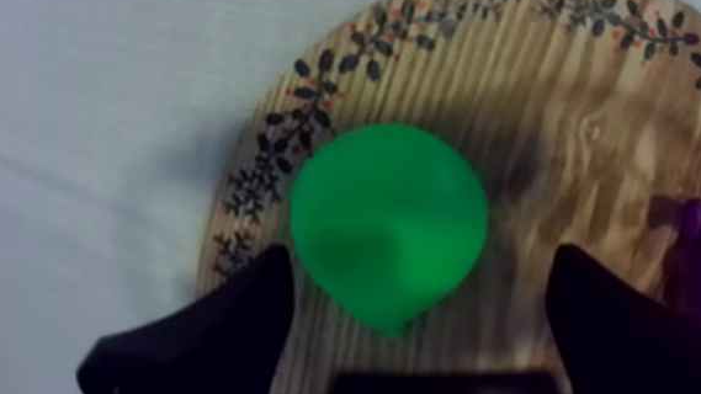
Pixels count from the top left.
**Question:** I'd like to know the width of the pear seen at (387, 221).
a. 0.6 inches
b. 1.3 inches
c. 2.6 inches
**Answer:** c.

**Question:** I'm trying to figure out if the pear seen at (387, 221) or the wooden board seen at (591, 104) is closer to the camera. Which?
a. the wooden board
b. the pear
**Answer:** b.

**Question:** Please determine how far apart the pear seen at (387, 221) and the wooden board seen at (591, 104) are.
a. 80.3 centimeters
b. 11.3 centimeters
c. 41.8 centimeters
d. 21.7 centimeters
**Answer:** b.

